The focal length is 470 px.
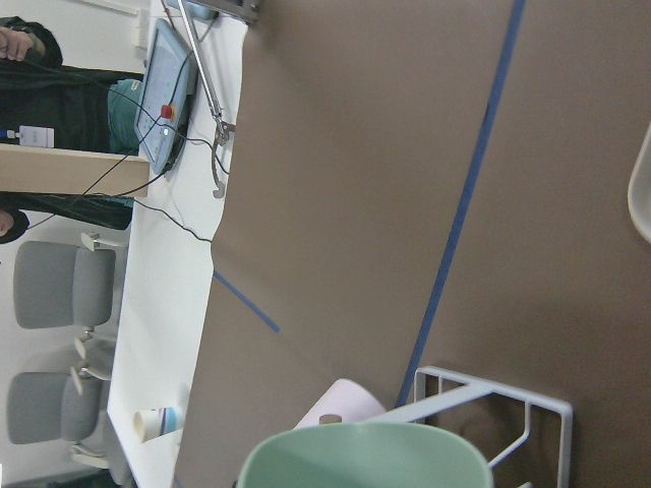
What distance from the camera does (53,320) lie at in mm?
2323

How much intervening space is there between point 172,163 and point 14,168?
354 millimetres

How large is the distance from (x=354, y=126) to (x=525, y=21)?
0.193 m

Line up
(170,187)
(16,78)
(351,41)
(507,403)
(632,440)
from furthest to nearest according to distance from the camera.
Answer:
(16,78)
(170,187)
(351,41)
(507,403)
(632,440)

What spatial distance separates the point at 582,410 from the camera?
0.331 m

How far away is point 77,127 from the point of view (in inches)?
54.61

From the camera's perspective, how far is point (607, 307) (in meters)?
0.319

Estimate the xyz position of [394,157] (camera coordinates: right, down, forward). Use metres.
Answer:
(0.066, -0.088, 0.461)

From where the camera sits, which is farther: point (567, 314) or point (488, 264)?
point (488, 264)

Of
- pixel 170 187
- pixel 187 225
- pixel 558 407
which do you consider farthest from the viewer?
pixel 170 187

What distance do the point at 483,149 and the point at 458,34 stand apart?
0.105m

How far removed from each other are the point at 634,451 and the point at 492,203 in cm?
19.7

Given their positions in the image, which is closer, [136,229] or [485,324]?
[485,324]

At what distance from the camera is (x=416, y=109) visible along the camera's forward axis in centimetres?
43.9

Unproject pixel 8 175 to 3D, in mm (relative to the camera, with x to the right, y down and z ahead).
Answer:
(-724, -163, 1075)

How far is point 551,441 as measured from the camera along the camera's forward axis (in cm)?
34.7

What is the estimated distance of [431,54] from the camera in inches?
16.73

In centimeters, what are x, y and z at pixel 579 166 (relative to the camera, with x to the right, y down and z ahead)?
(17.7, -5.7, 33.1)

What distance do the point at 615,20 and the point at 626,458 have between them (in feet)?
0.948

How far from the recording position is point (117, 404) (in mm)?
1472

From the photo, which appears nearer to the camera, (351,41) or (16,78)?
(351,41)

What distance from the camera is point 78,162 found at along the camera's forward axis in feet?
3.763

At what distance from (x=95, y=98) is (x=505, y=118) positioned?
137.6cm
